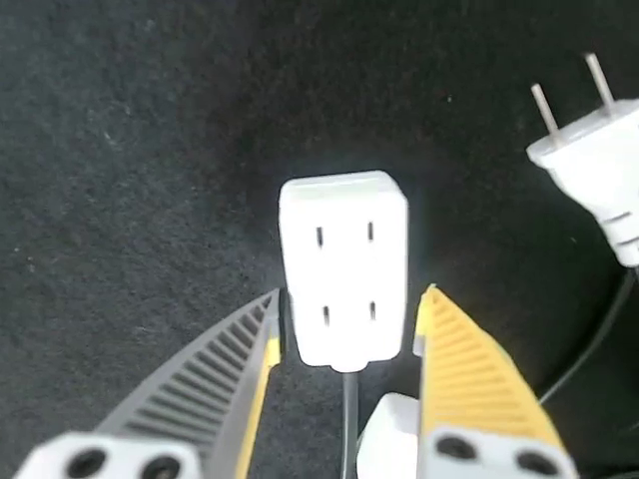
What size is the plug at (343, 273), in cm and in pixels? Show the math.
True span: about 5.2 cm
Opposite edges: (343, 175), (343, 371)
Apparent span = 371 - 175 = 196 px
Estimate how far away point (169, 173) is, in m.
0.12
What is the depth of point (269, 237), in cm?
12.7
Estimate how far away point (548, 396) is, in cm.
14.9
